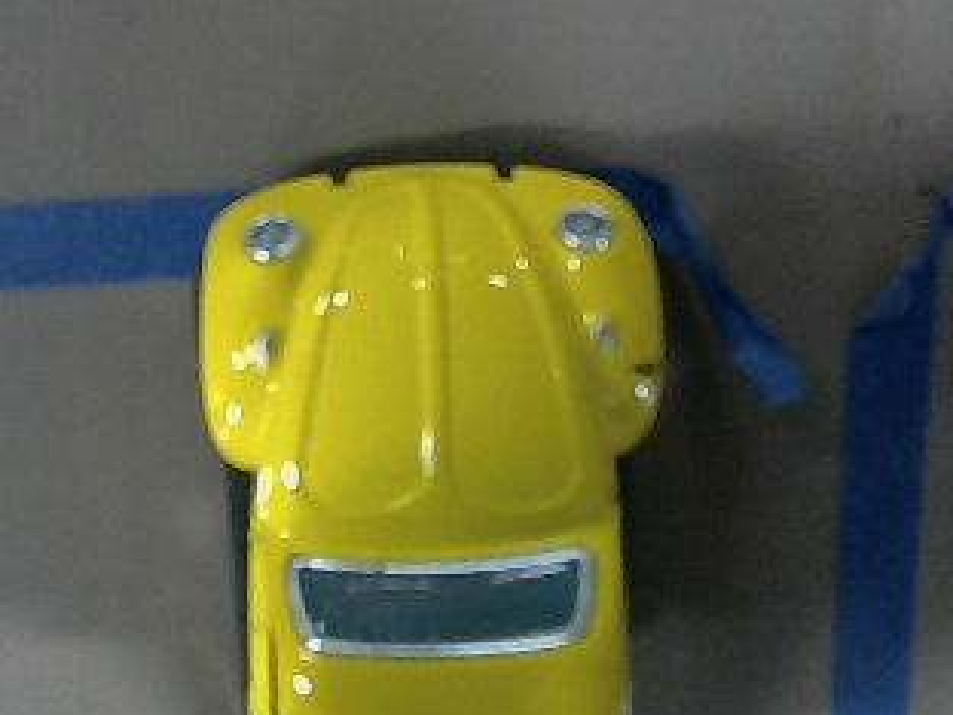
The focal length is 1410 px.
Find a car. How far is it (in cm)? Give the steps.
Position in the image: (435, 340)
Edges: (242, 592), (624, 592)
Size in the image = 624 - 242 = 382 px
Real size ≈ 3.9 cm
Depth = focal length * real size / size in the image = 1410 * 3.9 / 382 = 14.4 cm
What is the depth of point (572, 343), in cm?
14.3
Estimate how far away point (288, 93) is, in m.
0.156
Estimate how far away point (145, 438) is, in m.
0.169
